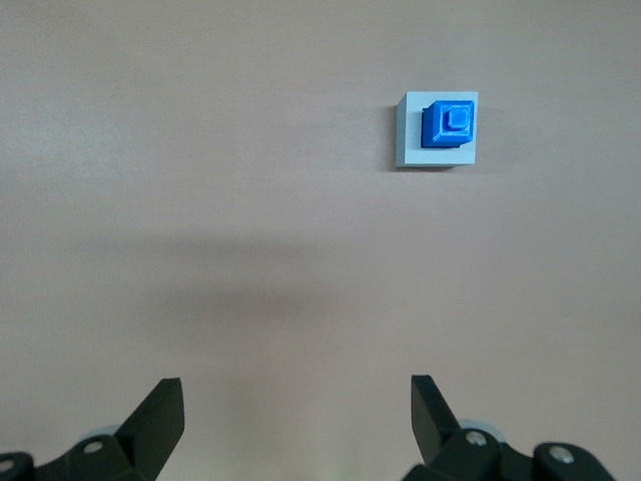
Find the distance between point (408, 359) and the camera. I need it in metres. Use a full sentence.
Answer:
The depth of point (408, 359) is 0.615 meters.
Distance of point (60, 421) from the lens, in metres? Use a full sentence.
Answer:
The camera sees point (60, 421) at a depth of 0.643 meters.
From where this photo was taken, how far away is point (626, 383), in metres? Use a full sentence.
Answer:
Point (626, 383) has a depth from the camera of 0.614 meters.
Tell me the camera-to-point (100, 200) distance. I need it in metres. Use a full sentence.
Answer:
The camera sees point (100, 200) at a depth of 0.590 meters.
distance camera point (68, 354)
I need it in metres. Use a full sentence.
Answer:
Point (68, 354) has a depth from the camera of 0.626 meters.
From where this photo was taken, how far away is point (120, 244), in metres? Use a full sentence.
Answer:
The distance between the lens and point (120, 244) is 0.599 meters.
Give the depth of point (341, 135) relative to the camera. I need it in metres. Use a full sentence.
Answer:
Along the camera's viewing axis, point (341, 135) is 0.571 meters out.
